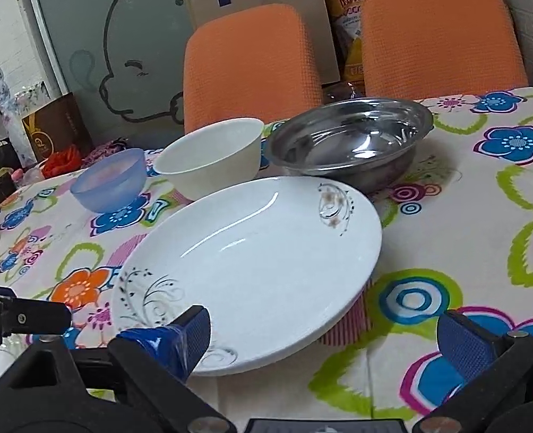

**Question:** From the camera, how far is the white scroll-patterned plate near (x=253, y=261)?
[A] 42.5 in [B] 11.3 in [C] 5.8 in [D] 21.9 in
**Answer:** [B]

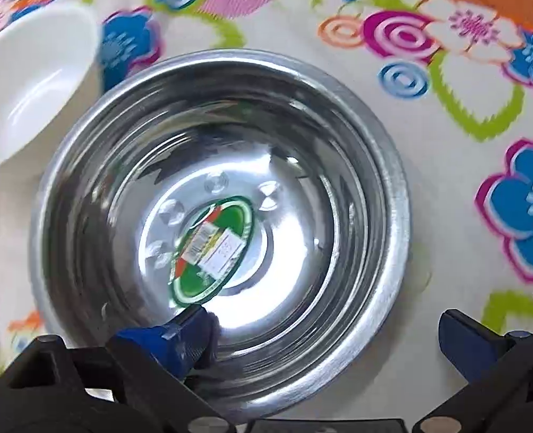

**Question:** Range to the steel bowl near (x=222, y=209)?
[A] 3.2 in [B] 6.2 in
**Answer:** [B]

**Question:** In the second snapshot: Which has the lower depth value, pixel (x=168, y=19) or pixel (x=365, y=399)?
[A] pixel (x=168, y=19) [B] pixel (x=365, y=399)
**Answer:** [B]

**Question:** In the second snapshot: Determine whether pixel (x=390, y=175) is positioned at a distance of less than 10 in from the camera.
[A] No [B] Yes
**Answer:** [B]

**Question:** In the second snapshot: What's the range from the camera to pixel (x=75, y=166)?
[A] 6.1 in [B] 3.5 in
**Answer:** [A]

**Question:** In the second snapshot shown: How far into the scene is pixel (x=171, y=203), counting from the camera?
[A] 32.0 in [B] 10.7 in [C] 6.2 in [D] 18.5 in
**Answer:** [C]

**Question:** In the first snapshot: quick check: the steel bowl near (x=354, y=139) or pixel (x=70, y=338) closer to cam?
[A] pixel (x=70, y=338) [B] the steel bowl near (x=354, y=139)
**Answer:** [A]

